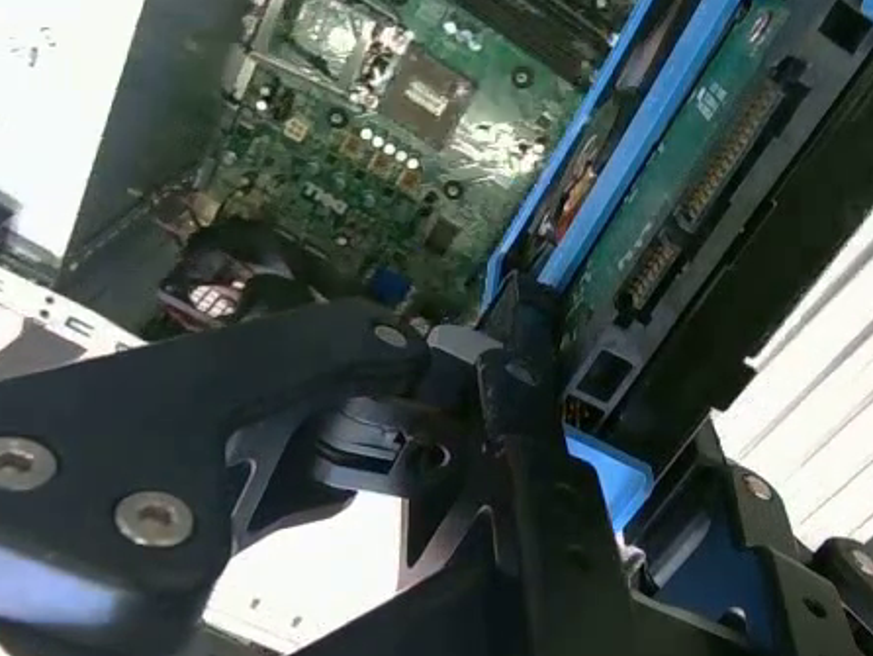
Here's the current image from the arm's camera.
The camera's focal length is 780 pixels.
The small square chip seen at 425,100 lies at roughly 428 millimetres from the camera.
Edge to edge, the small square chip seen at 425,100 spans 41 millimetres.
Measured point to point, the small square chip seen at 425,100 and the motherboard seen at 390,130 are 27 millimetres apart.
